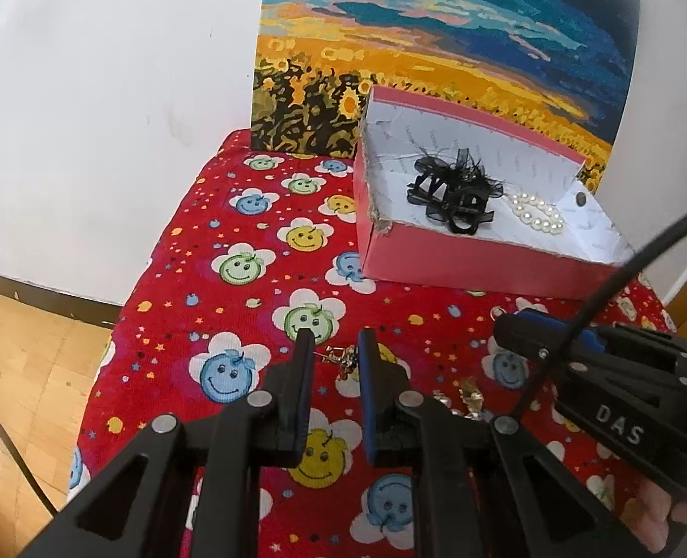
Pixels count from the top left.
In this image, the depth of pixel 420,307 is roughly 7.5 inches.
The camera is separated from pixel 295,377 by 3.5 inches.
Of pixel 169,34 and pixel 573,124, the more remote from the camera is pixel 573,124.
The photo places pixel 550,420 at a depth of 5.7 inches.
Relative to the camera, pixel 305,73 sits at a depth of 10.3 inches.
As far as I can tell, pixel 417,88 is 10.8 inches from the camera.
